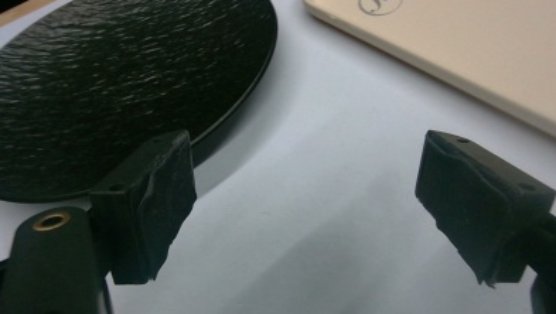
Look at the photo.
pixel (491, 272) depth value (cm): 7.4
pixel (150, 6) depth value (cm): 24.6
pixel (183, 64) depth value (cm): 20.2
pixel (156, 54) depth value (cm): 21.5
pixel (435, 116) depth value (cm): 15.7
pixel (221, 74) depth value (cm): 18.4
